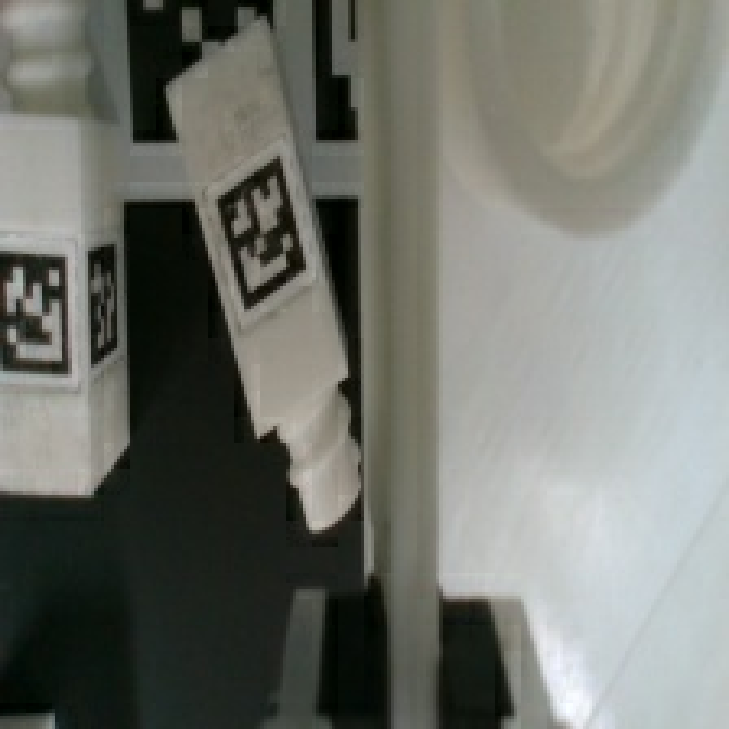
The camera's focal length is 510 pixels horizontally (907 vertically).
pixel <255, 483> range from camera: 191 mm
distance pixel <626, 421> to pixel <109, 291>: 160 mm
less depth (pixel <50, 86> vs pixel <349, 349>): Pixel <50, 86>
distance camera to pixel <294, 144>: 150 mm
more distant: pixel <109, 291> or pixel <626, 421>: Pixel <109, 291>
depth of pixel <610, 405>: 144 mm
